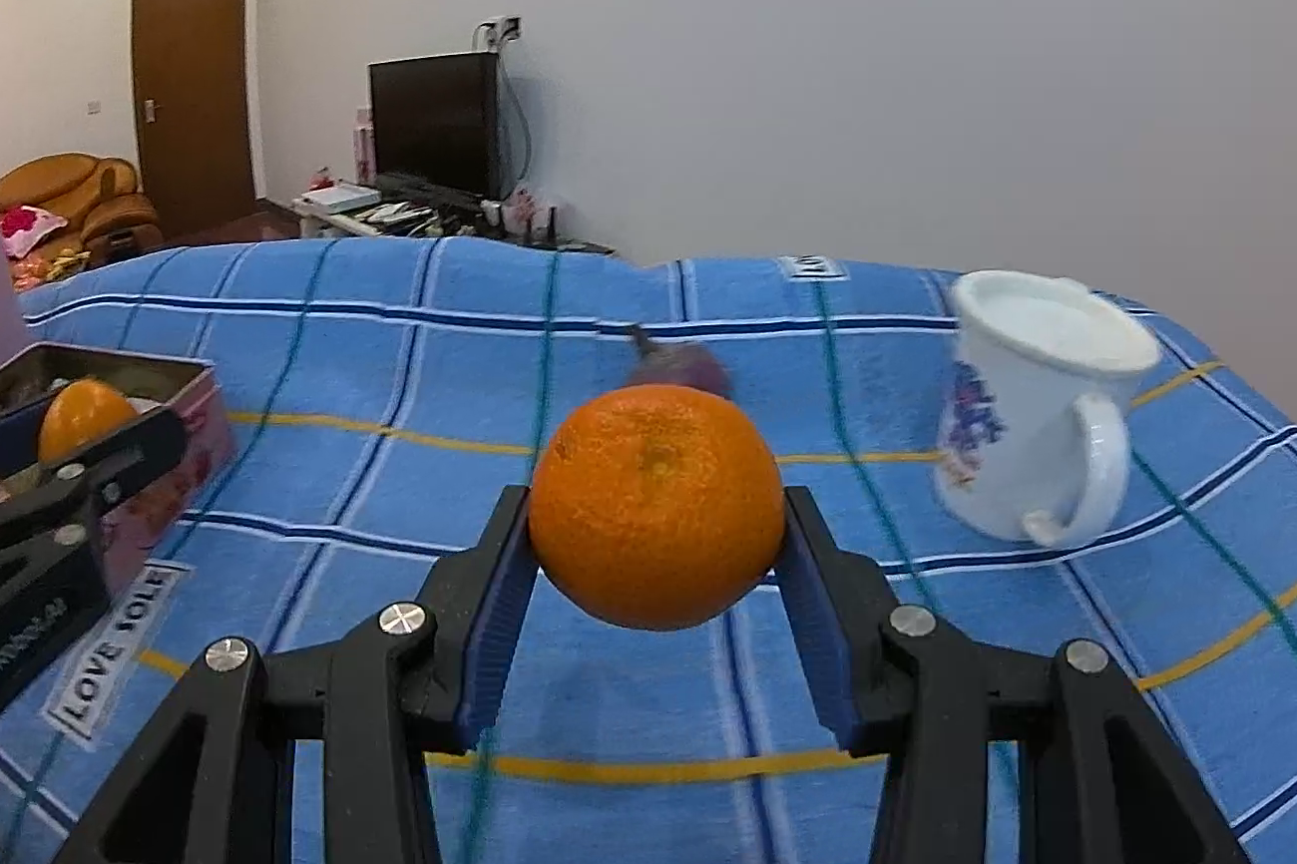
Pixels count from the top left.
Q1. Does the orange at (657, 491) sit sideways between the white mug at (1052, 364) and the image's right edge?
A1. no

Q2. Sweeping the white mug at (1052, 364) away from the orange at (657, 491) means moving it which way in the image, right or left?
A2. right

Q3. Suppose a depth sensor read the white mug at (1052, 364) as exactly as far away as the orange at (657, 491), and the reading for the orange at (657, 491) was accurate. Was the reading for the white mug at (1052, 364) too low or too high?
A3. too low

Q4. Suppose a sound pulse were emitted from the camera. Which would it hit sooner, the orange at (657, 491) or the white mug at (1052, 364)?
A4. the orange

